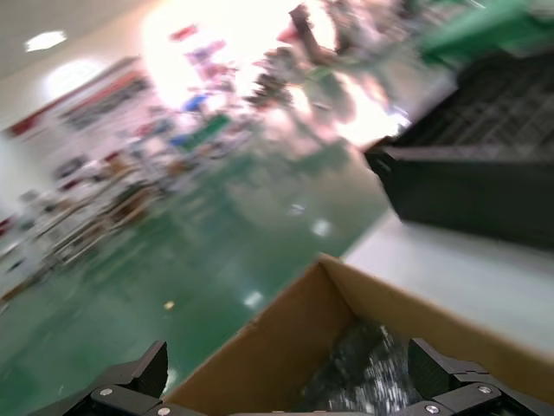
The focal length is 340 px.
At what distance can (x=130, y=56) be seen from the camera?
6.470 metres

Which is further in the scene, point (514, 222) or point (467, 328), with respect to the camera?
point (514, 222)

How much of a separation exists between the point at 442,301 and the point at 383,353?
134 mm

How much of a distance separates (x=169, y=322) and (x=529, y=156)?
2.529m

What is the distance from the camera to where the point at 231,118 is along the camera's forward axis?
6.846m

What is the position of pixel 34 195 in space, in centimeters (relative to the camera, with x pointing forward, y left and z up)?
(627.6, 449.0, 20.5)

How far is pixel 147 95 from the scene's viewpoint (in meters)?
6.666

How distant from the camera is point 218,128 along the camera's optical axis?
21.995ft

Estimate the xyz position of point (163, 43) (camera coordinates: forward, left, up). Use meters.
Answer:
(6.512, 2.154, 3.137)

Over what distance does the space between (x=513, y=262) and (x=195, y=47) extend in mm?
7034

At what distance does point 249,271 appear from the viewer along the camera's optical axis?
2451 mm

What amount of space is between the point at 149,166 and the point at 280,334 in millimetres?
6803

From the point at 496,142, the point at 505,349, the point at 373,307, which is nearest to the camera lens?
the point at 505,349

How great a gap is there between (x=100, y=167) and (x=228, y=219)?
4.239m

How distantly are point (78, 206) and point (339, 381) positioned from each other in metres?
7.019

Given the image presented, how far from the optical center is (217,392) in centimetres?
36.4

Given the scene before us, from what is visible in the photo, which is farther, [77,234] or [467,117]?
[77,234]

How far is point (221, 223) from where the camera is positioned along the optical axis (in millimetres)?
3587

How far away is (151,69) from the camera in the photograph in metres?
6.601

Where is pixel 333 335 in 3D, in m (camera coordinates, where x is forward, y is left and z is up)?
(0.413, -0.072, -0.157)

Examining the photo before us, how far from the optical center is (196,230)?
381.1 centimetres

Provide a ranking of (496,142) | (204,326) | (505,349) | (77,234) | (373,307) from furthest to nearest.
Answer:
(77,234), (204,326), (496,142), (373,307), (505,349)
